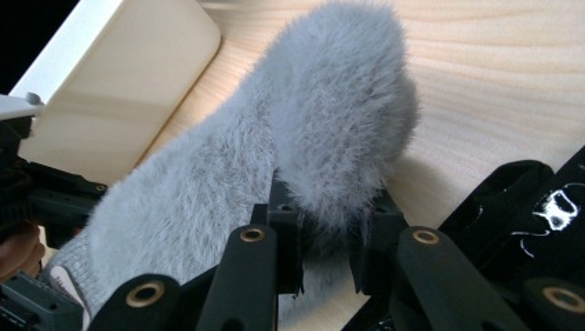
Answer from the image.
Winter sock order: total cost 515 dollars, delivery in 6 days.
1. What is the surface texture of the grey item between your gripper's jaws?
It is soft and fuzzy, with short fur-like fibres.
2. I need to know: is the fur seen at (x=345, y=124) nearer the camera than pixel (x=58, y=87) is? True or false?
true
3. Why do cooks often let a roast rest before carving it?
Resting helps the meat keep more of its juices when it is cut.
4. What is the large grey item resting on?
A light wooden surface
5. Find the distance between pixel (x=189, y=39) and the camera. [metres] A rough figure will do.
~0.29 metres
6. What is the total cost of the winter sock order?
515 dollars
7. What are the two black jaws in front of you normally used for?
They are used for grasping and holding objects.
